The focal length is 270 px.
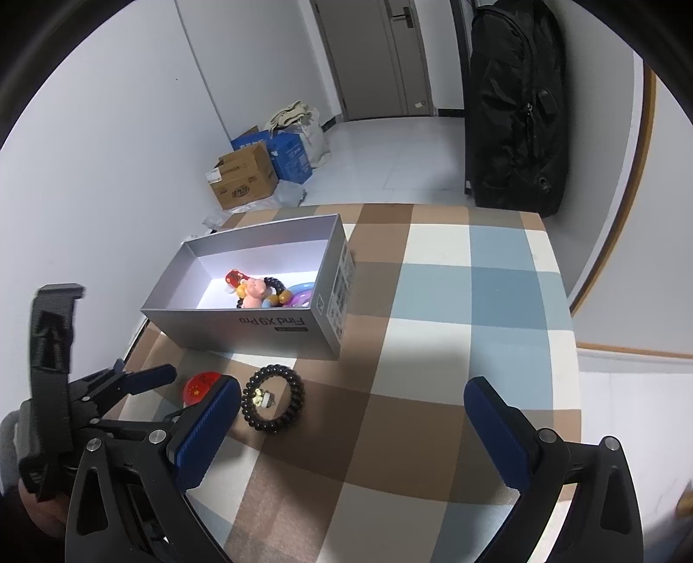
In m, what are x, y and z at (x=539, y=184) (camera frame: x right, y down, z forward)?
(0.279, -0.175, 0.301)

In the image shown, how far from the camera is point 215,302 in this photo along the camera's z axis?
26.2 cm

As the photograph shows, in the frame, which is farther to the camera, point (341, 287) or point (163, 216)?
point (163, 216)

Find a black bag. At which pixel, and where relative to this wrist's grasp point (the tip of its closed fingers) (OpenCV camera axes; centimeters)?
(516,108), offset (22.8, -30.8, 12.2)

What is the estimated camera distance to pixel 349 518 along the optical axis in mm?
119

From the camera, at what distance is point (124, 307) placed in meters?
0.741

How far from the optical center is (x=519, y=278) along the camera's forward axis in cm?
19.9

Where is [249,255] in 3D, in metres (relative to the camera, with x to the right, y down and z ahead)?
(-0.105, -0.046, 0.252)

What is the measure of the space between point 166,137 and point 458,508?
1322mm

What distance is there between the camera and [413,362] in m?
0.179

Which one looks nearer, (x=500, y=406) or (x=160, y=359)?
(x=500, y=406)

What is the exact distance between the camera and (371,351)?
0.192m

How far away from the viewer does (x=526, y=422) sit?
0.067m

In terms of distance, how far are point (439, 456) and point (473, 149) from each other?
474mm

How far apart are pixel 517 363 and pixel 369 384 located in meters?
0.105

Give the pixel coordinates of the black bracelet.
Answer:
[273,405]

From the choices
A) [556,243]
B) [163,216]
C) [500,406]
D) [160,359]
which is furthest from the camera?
[163,216]

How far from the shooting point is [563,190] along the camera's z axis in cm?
32.5

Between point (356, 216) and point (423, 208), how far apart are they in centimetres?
8.0
